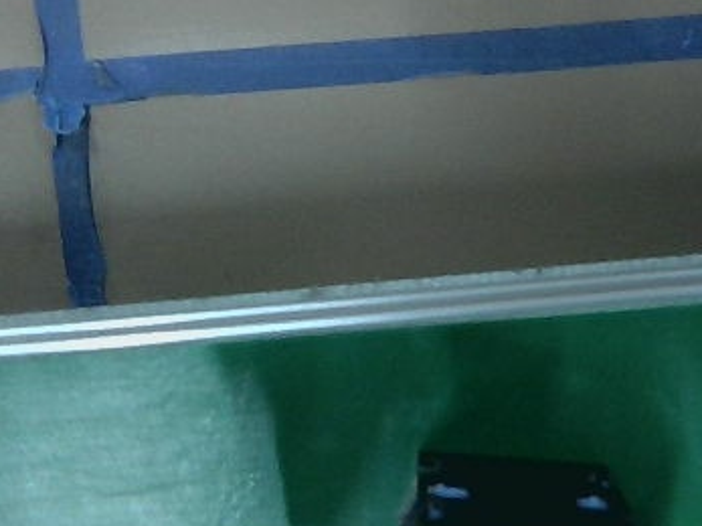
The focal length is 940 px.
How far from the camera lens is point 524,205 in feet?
0.719

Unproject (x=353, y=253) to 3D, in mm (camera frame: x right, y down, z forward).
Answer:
(1, -2, 225)

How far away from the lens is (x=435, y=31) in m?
0.214

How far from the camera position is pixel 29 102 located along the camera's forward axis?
226 millimetres

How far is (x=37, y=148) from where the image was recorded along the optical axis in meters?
0.228

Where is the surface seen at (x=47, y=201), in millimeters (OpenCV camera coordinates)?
(-71, -15, 230)

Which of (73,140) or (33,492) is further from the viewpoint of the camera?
(73,140)

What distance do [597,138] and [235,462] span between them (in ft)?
0.361

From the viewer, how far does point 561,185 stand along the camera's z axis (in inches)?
8.56

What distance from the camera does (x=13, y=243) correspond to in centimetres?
23.2

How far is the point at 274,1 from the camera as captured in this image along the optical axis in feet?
0.710

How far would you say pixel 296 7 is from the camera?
21.6 centimetres

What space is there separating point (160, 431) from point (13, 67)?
0.338 feet

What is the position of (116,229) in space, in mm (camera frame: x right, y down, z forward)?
(-55, -8, 229)

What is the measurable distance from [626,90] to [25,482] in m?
0.149

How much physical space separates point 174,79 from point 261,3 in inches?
1.06

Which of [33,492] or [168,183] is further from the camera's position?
[168,183]

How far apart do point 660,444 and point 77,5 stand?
0.159 meters

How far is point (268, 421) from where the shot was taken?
0.550 ft

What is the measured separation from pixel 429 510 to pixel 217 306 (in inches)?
1.95

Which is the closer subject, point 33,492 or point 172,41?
point 33,492
